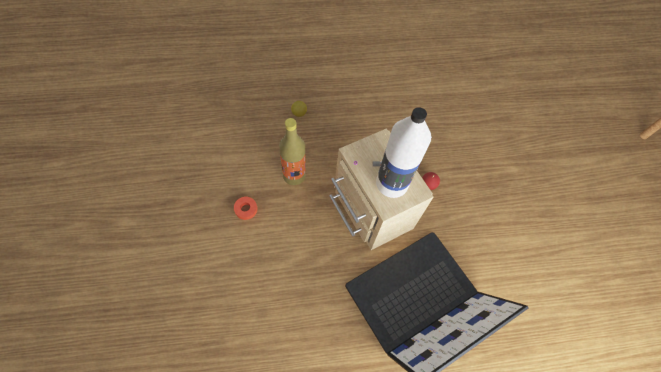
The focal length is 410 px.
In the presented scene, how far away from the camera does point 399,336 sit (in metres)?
1.154

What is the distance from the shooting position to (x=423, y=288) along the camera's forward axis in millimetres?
1217

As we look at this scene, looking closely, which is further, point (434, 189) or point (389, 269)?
point (434, 189)

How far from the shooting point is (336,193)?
1.332m

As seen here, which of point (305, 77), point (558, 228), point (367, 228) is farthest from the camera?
point (305, 77)

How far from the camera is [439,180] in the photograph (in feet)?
4.420

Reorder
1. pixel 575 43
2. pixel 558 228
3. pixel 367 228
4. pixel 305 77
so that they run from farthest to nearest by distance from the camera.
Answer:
pixel 575 43 > pixel 305 77 > pixel 558 228 > pixel 367 228

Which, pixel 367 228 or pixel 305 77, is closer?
pixel 367 228

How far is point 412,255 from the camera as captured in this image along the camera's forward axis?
1.263 m

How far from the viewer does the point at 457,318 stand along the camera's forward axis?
3.706 feet

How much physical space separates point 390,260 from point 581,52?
124.4 cm

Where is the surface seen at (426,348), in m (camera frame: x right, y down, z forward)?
(0.247, 0.418, 1.056)

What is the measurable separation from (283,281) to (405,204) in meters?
0.432

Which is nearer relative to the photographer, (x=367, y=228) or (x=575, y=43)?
(x=367, y=228)

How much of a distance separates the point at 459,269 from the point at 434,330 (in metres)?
0.217

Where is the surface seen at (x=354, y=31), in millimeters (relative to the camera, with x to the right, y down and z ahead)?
(99, -637, 1695)

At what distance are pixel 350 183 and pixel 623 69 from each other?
4.356 ft

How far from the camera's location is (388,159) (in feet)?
3.159

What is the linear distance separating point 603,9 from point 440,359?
1.742 metres

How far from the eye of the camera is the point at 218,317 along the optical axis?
1166 millimetres

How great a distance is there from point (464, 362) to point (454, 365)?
29 mm

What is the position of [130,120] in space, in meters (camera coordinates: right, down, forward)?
(-0.706, -0.230, 1.450)

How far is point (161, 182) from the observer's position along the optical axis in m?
1.347
